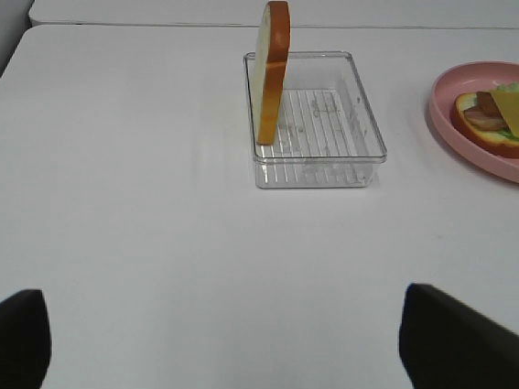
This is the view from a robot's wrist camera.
How far away along the pointing direction is the bread at column 272, row 52 from the gripper fingertips? Round it. Write numbers in words. -> Fourteen inches
Distance and direction, both horizontal and vertical, from the gripper's aim to the bread at column 272, row 52? Round it. Write numbers in words. -> Two inches to the right, two inches up
